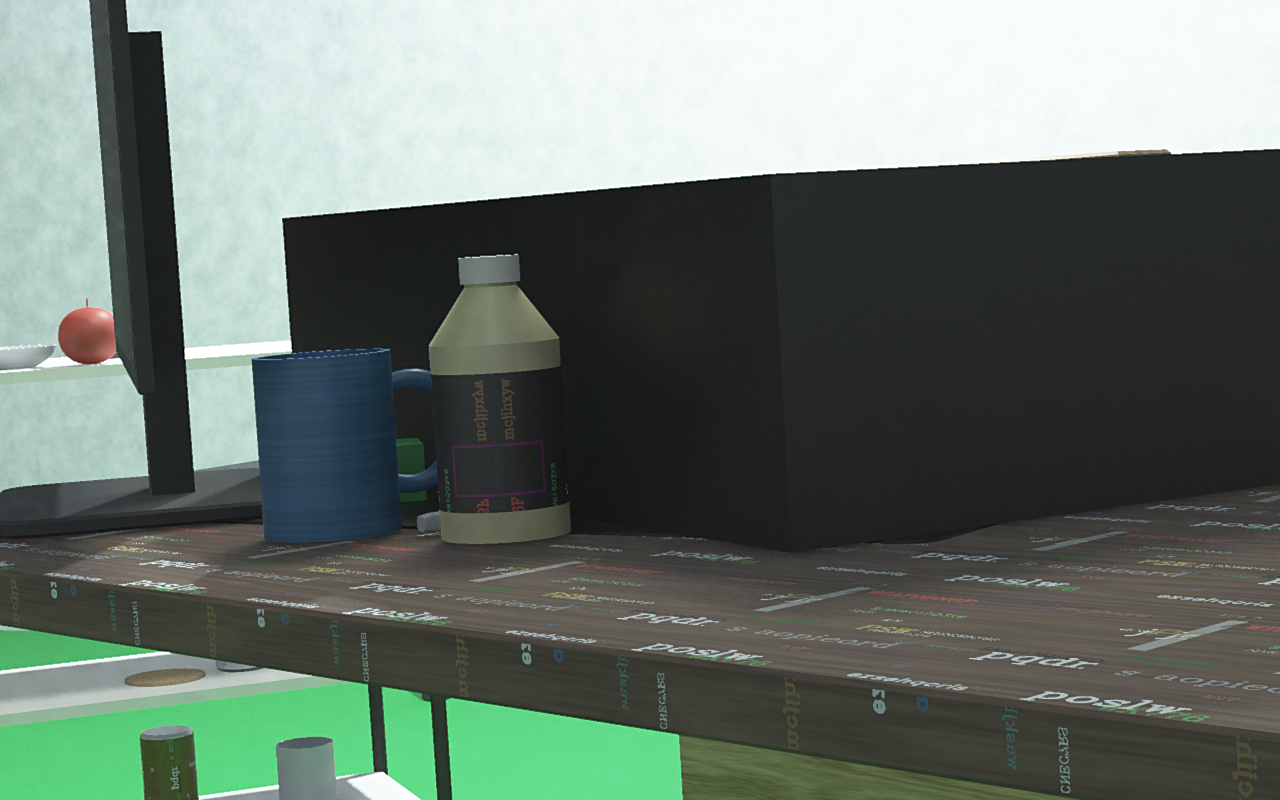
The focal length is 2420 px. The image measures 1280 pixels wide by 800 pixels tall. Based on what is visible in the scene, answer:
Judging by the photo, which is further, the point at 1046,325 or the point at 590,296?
the point at 590,296

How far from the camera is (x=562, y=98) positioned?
17.464 feet

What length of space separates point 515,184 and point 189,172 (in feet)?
2.840

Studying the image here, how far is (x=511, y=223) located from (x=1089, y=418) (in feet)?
1.093

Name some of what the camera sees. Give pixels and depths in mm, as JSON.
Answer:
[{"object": "monitor", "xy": [170, 399], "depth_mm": 1418}, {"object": "bottle", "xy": [498, 413], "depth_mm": 1178}]

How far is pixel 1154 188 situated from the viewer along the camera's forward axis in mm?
1184

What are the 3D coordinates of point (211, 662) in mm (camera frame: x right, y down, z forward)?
(-536, 328, 3026)

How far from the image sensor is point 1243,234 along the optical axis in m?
1.214

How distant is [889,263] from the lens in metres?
1.108

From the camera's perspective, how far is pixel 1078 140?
191.64 inches

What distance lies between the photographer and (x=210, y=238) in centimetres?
572.8

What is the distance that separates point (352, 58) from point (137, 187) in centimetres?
443.9

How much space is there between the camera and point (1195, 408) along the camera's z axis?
120.2 cm

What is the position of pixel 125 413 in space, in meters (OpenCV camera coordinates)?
(-1.249, 0.033, 5.872)

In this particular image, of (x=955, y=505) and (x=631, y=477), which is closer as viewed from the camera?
(x=955, y=505)

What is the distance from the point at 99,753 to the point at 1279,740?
13.243 feet

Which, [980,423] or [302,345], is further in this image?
[302,345]

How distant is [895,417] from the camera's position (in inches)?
43.80
